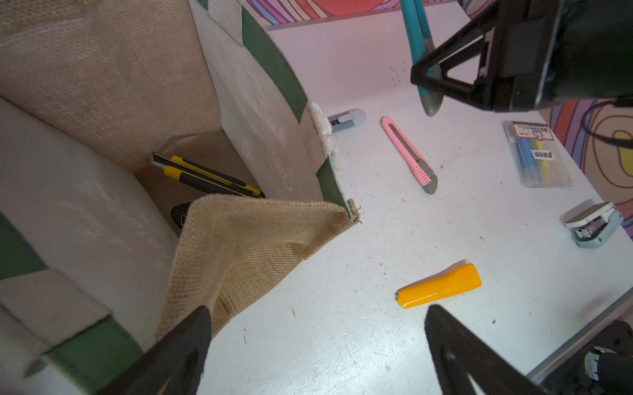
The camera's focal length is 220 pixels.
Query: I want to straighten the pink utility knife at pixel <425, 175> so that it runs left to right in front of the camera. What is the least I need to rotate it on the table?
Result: ~62 degrees
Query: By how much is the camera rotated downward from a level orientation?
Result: ~70 degrees
